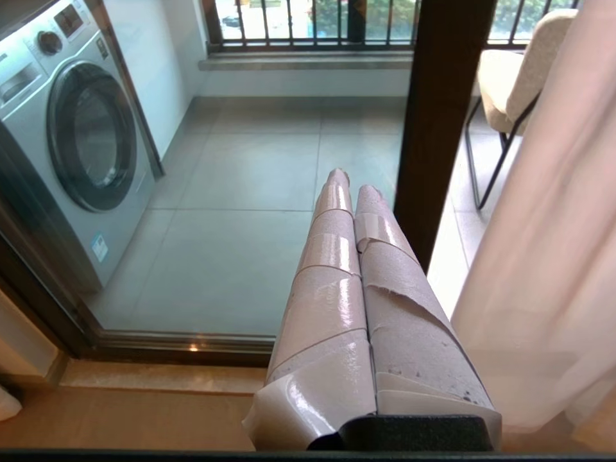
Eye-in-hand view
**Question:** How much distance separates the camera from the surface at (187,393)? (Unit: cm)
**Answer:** 112.6

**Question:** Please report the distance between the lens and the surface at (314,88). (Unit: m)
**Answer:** 0.547

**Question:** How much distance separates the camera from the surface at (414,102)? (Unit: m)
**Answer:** 0.537

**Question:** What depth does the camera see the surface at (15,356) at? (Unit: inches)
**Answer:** 40.8

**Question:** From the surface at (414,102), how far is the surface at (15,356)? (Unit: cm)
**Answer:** 110.6

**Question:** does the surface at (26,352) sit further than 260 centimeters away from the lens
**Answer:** no

